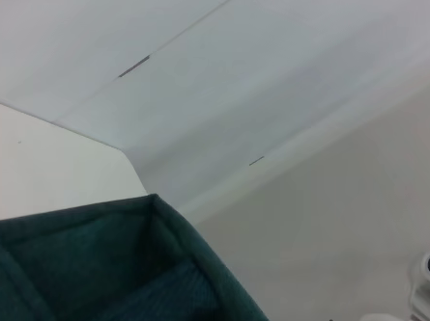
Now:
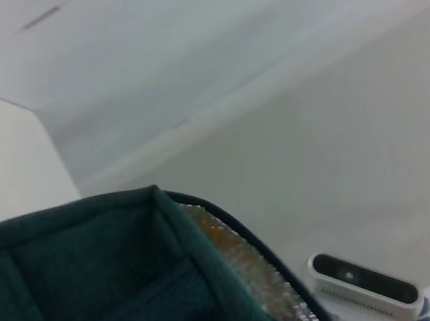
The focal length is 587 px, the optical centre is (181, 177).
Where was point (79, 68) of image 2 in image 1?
[164, 110]
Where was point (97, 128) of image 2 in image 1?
[177, 165]
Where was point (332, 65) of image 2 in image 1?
[407, 97]
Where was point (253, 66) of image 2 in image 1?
[326, 102]
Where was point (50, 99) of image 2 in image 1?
[137, 139]
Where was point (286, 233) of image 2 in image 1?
[365, 267]
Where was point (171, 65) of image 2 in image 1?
[247, 103]
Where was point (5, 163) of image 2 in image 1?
[101, 196]
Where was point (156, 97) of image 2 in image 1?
[232, 134]
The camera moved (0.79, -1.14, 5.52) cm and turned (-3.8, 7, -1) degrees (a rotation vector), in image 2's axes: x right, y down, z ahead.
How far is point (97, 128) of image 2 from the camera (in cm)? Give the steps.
In image 1: (177, 165)
Lens distortion: small
With the camera's turn undone = (177, 165) rotated by (3.8, -7, 1) degrees = (105, 125)
Parallax in x = 105 - 97 = 8 px, too small to triangulate
Depth ≈ 103.5 cm
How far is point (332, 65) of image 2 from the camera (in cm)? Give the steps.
In image 1: (407, 97)
Lens distortion: small
With the camera's turn undone = (407, 97) rotated by (3.8, -7, 1) degrees = (332, 64)
Parallax in y = 64 - 65 = -1 px, too small to triangulate
Depth ≈ 148.1 cm
